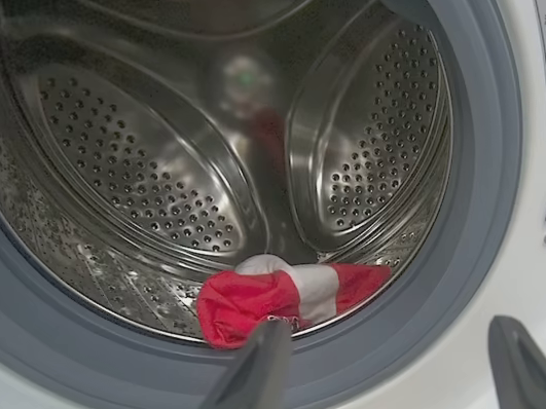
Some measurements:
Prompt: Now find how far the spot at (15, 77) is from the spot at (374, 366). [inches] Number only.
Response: 21.1

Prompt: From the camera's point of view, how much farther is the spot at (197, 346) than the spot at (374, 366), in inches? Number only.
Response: 2.7

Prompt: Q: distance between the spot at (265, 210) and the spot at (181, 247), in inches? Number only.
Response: 5.0

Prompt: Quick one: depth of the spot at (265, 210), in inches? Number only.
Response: 27.2

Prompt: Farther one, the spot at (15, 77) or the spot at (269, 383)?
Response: spot at (15, 77)

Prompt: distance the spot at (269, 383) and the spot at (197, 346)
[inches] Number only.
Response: 12.6

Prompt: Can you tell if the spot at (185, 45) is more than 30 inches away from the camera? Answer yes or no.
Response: no

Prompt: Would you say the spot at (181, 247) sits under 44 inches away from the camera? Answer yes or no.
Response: yes

